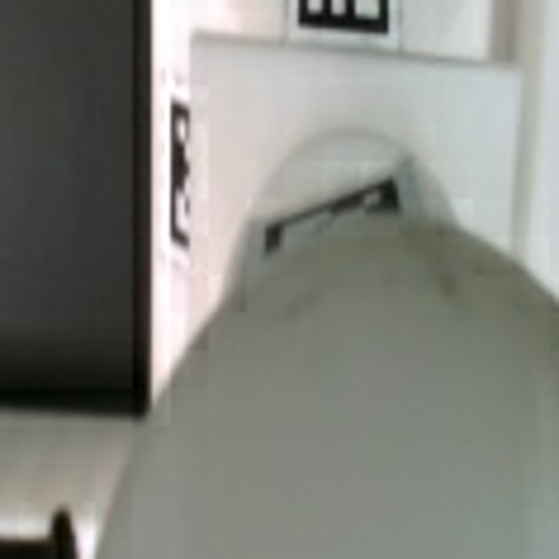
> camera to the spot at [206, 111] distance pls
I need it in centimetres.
12.6 centimetres
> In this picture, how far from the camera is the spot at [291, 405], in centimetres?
6.6 centimetres
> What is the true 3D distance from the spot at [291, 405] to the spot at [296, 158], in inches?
2.5 inches
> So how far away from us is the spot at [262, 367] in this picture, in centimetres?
6.8 centimetres
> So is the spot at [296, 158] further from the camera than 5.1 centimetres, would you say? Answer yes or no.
yes
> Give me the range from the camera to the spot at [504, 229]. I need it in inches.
5.1 inches
